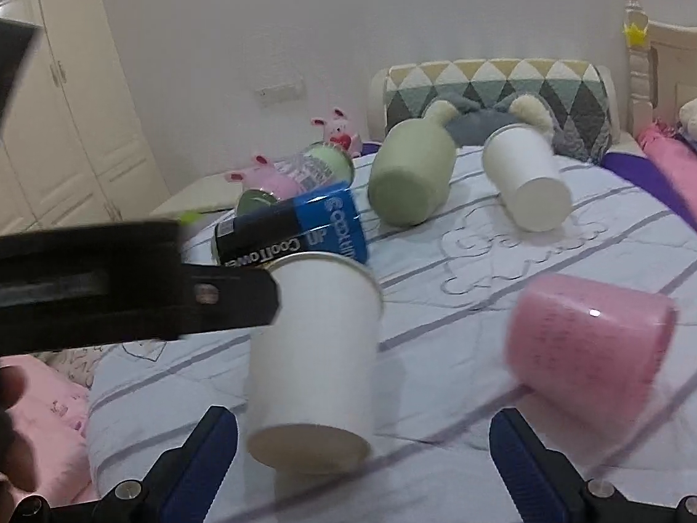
Q: What length does the large white paper cup seen at (308, 417) have?
A) 10.2 cm
B) 14.5 cm
A: A) 10.2 cm
Q: Which has the larger distance to the camera, the green cup seen at (414, 162) or the blue can seen at (318, 220)?
A) the green cup
B) the blue can
A: A) the green cup
Q: Teleop here, how wide is the large white paper cup seen at (308, 417) so I can set the jaws?
A) 5.4 cm
B) 8.7 cm
A: A) 5.4 cm
